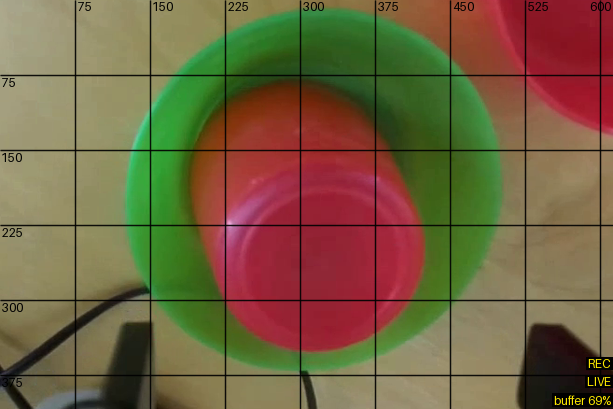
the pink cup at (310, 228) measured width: 5.6 centimeters
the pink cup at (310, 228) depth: 17.8 centimeters
